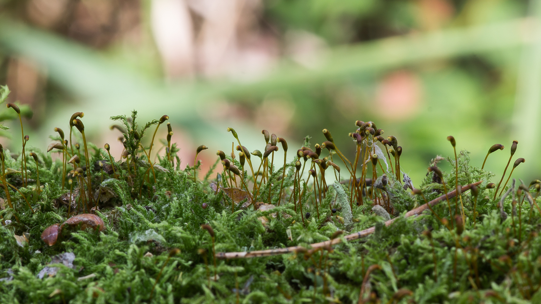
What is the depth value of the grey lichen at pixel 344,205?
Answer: 92 millimetres.
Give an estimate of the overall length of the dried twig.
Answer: I'd put the dried twig at 44 millimetres.
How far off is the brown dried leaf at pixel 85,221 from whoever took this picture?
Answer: 88 millimetres or so.
